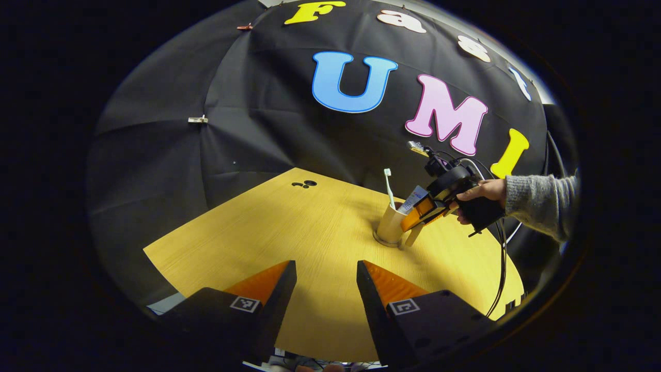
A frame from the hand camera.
Input: Next: the point at (377, 218) or the point at (238, 265), which is closer to the camera?
Output: the point at (238, 265)
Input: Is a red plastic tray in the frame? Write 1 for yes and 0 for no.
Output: 0
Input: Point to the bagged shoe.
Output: no bagged shoe visible
Input: Can you see a wooden table? Write 1 for yes and 0 for no.
Output: 1
